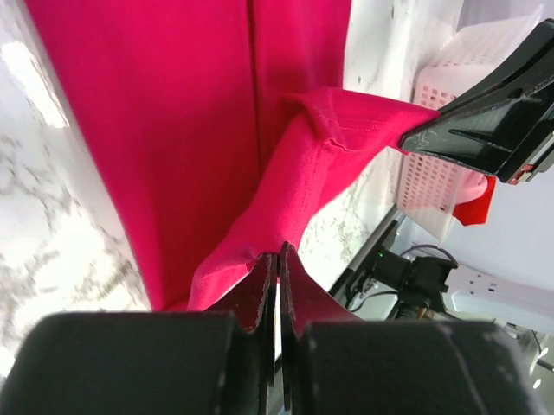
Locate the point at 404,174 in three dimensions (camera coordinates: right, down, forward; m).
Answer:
(0.210, -0.059, 0.579)

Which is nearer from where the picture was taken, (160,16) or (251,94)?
(160,16)

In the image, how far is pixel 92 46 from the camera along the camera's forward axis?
13.6cm

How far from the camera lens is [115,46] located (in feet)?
0.467

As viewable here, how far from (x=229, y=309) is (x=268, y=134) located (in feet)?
0.597

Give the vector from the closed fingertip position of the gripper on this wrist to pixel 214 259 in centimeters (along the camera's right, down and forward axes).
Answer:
(-3.0, 0.5, 1.1)

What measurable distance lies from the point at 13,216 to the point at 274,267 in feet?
0.367

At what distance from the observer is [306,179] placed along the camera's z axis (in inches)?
7.15

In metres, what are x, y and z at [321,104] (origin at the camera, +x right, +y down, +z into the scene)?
(0.024, -0.064, 0.208)

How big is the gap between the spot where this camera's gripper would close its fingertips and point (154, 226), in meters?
0.088

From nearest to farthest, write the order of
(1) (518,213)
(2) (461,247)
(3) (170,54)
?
(3) (170,54) < (1) (518,213) < (2) (461,247)

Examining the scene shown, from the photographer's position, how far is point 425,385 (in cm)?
3.0

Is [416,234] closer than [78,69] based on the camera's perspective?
No

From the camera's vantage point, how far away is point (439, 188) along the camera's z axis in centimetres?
53.1

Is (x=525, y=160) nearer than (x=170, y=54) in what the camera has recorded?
No

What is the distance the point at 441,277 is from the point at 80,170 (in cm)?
56.2

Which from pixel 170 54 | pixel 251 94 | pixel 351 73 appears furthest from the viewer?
pixel 351 73

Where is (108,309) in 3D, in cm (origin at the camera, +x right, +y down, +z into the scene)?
(-10.1, 5.9, 19.6)

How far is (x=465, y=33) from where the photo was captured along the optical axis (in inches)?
20.82

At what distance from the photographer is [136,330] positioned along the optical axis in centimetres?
3.3

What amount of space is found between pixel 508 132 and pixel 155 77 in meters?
0.247

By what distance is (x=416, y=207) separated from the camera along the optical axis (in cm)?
59.8

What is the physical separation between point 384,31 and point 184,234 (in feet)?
0.960

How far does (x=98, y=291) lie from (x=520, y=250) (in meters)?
0.875

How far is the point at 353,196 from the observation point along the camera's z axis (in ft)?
1.494

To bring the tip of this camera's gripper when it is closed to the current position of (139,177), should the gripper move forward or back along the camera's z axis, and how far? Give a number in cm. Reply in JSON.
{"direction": "forward", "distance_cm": 2.9}

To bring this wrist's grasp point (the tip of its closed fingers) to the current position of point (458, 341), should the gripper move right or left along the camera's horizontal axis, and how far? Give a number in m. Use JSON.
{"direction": "right", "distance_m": 0.018}
